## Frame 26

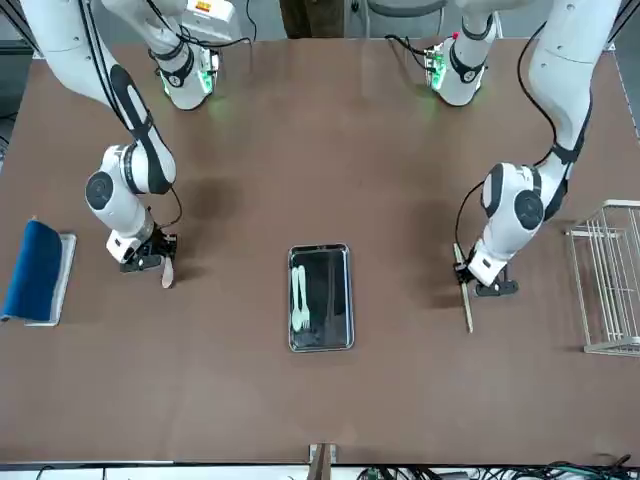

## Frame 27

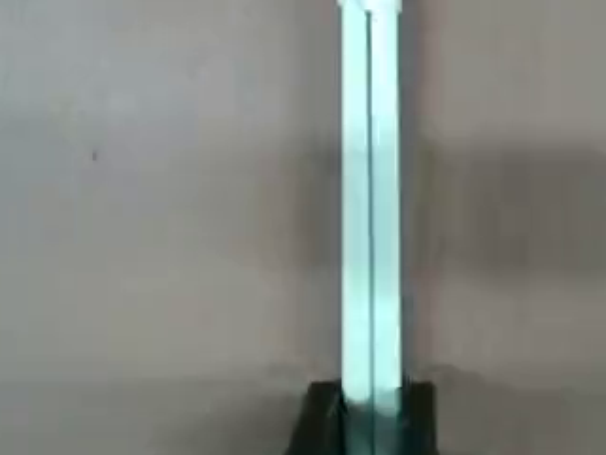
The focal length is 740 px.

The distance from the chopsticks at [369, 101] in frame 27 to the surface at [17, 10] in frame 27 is 8.4 cm.
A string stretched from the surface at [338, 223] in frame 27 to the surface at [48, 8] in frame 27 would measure 8.2 cm.
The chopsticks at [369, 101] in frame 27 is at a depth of 15.3 cm.
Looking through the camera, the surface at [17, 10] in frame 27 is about 17.4 cm away.
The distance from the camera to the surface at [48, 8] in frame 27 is 17.3 cm.
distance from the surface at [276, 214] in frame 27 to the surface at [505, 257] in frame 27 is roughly 5.4 cm
